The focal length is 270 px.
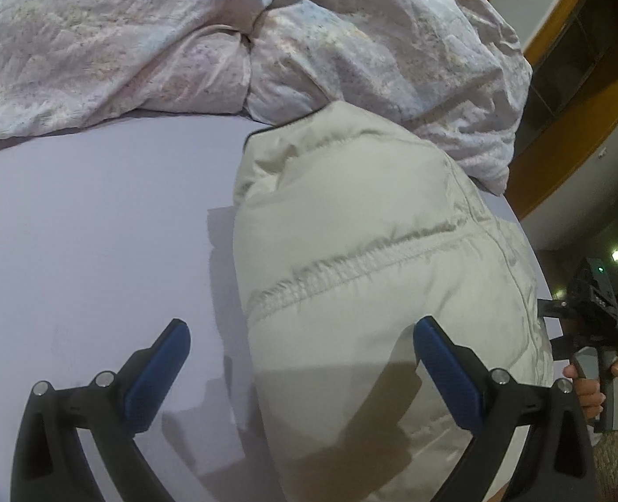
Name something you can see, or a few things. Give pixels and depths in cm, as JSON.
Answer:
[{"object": "cream puffer jacket", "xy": [372, 276], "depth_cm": 11.6}, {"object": "crumpled floral duvet", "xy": [218, 34], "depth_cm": 22.9}]

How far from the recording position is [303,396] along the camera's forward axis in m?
0.10

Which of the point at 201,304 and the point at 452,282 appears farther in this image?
the point at 201,304

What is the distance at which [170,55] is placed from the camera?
209 mm

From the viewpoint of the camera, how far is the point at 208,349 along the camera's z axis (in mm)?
168

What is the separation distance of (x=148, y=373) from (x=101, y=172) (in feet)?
0.74

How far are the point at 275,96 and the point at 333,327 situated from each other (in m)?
0.28

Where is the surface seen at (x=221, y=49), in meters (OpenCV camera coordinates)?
(-0.100, -0.233, 0.236)

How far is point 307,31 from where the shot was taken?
0.787 ft

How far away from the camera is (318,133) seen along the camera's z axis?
14.4 cm

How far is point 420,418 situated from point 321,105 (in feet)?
1.11

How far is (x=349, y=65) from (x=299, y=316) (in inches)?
12.06

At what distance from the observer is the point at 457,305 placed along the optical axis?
0.384ft

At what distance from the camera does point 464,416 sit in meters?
0.06

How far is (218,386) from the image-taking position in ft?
0.52

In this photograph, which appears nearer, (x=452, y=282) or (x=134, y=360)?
(x=134, y=360)

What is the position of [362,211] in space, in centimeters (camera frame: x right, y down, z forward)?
(2.5, -1.8, 12.3)

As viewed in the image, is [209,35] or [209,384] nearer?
[209,384]
